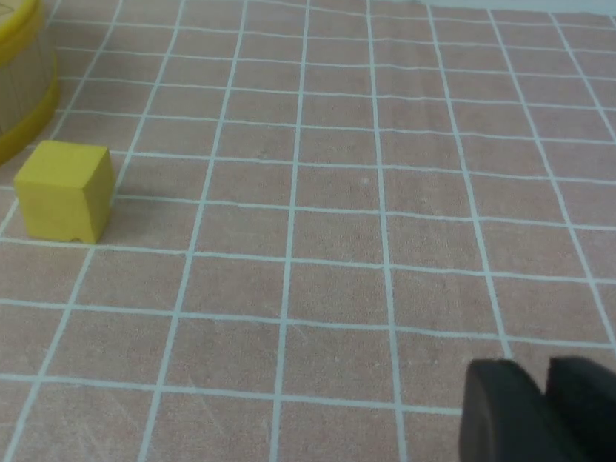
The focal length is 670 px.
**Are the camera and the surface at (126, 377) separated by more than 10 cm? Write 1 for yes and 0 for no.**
1

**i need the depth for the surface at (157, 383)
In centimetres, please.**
roughly 26.9 cm

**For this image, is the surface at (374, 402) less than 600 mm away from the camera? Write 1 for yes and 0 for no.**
1

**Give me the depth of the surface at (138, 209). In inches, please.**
roughly 13.8 in

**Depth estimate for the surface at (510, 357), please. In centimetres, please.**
roughly 29.1 cm

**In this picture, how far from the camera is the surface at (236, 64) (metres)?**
roughly 0.472 m

